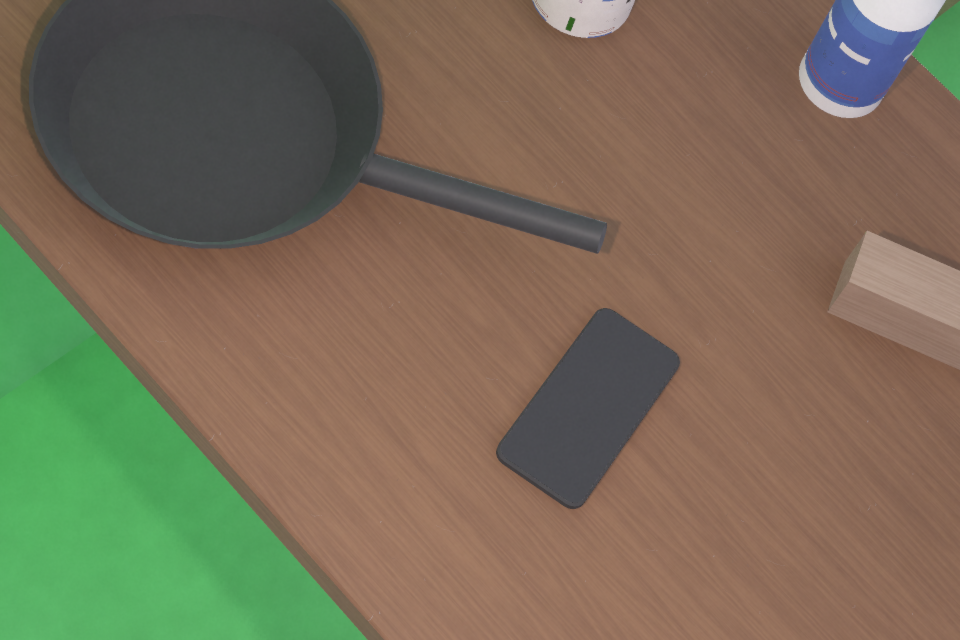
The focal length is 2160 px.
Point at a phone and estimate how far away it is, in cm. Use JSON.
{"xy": [588, 408], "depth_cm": 145.5}
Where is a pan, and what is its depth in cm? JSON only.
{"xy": [233, 122], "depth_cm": 151.0}
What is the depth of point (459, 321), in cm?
147.7
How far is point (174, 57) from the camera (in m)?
1.525
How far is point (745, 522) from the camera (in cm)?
144.8
